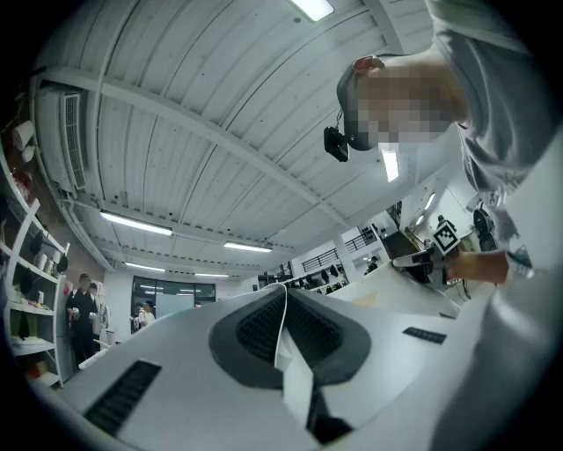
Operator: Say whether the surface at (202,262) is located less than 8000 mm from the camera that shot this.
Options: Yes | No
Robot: Yes
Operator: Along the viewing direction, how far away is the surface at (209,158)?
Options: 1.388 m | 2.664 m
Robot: 1.388 m
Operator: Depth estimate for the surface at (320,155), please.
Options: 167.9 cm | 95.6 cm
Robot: 167.9 cm
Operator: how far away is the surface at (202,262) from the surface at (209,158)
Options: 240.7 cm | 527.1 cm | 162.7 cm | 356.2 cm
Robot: 356.2 cm
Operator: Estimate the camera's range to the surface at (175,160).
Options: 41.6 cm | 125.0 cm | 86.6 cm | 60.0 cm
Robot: 125.0 cm
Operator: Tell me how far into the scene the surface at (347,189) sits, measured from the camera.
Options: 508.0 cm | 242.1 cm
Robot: 242.1 cm
